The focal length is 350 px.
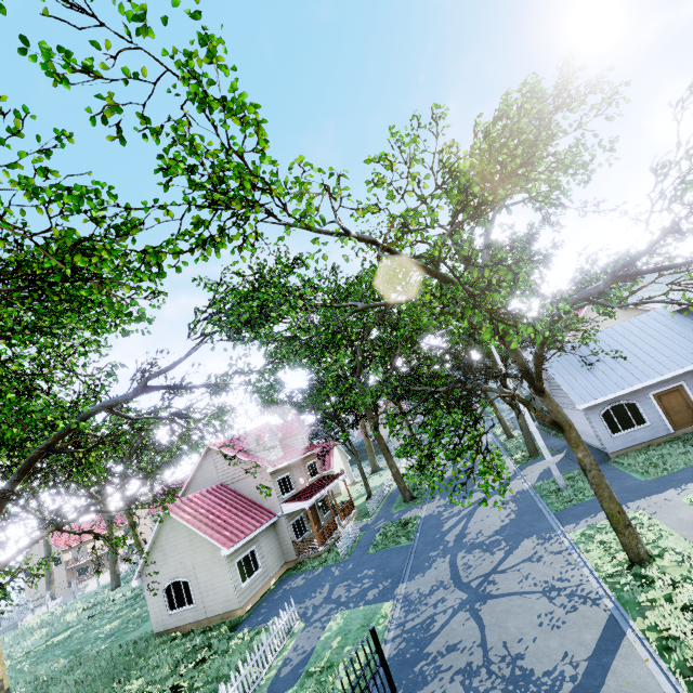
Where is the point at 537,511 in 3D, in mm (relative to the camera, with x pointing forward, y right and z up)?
(16766, 9247, -7990)

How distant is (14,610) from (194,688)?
153 ft

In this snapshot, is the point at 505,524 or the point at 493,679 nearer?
the point at 493,679

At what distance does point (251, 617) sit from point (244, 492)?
26.9ft

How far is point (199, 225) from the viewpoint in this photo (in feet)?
20.6

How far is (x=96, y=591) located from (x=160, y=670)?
4023cm

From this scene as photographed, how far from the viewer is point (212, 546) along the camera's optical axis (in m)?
19.0

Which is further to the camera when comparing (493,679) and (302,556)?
(302,556)

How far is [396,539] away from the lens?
65.6ft

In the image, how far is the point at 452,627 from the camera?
11.0m

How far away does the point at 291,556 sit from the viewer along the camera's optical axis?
22703 millimetres

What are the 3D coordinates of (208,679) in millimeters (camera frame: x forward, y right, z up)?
(13398, -5338, -12875)

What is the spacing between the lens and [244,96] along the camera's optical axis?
16.8 feet

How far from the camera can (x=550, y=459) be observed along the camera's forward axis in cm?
1805

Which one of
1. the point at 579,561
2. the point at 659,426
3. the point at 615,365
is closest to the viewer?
the point at 579,561

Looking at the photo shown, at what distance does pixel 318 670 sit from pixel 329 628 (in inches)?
87.0

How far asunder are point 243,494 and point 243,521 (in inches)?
128

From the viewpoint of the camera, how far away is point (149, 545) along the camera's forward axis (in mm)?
19938

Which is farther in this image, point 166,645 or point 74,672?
point 74,672

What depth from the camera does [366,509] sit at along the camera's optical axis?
98.4 ft

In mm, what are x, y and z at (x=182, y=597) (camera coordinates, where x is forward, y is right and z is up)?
(19234, -9106, -13915)

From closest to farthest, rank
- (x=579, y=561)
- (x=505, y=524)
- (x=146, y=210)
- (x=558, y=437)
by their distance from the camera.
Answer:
(x=146, y=210) → (x=579, y=561) → (x=505, y=524) → (x=558, y=437)

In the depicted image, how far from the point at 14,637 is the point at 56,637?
1118cm
